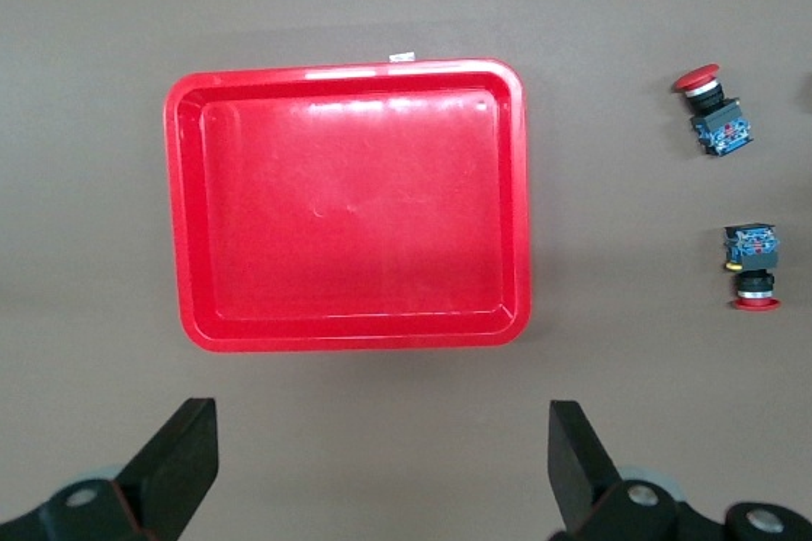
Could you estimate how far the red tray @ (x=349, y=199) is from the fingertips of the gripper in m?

0.387

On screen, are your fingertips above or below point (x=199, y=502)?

above

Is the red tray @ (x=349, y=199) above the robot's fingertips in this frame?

yes

